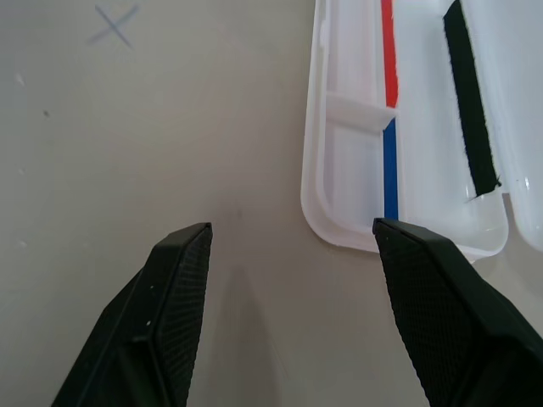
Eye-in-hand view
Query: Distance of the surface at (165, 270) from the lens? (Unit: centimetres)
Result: around 6.8 centimetres
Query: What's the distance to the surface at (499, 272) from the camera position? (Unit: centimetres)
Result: around 15.2 centimetres
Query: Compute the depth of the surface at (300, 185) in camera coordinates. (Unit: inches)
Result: around 5.6 inches
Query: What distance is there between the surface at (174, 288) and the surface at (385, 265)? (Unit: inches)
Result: around 2.4 inches
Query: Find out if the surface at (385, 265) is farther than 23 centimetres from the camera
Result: no
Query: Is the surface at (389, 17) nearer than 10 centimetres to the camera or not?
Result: no
